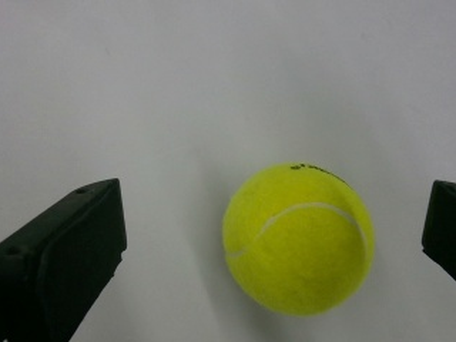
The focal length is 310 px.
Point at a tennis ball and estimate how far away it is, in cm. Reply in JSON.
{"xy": [299, 230], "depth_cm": 11.7}
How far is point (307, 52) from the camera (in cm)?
19.6
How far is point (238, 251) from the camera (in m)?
0.125
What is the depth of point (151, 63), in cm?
18.5
